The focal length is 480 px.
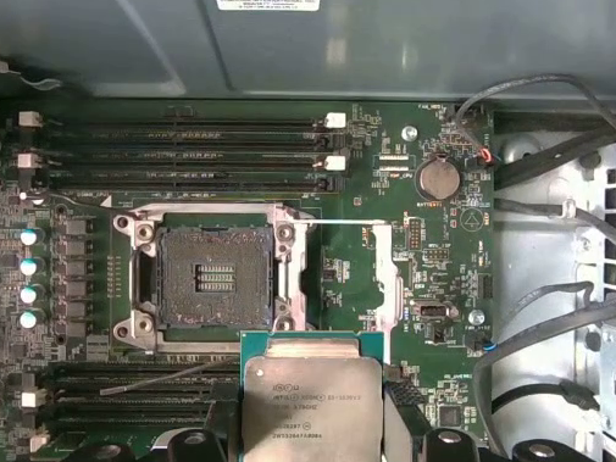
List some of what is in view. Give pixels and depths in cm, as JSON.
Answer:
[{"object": "cpu", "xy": [312, 411], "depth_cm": 14.6}, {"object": "black socket", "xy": [215, 277], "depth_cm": 24.3}]

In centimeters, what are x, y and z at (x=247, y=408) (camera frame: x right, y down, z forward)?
(-1.8, 5.3, 14.5)

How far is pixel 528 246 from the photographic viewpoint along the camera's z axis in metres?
0.272

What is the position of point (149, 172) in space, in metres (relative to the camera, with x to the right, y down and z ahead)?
(-0.082, -0.030, 0.243)

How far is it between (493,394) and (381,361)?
0.150m

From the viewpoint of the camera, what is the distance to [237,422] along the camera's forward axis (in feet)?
0.446

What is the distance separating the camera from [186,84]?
220 millimetres

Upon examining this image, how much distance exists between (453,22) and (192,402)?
0.208 m

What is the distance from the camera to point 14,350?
241 millimetres

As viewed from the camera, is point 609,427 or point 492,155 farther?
point 492,155

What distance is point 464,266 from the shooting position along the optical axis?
0.839 feet

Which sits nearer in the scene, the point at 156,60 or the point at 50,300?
the point at 156,60

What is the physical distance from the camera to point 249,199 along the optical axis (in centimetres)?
24.6

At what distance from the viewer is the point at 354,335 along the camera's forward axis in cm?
15.5

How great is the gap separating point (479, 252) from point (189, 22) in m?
0.182

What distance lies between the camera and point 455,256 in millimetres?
255

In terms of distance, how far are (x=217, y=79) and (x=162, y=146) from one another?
0.051 metres
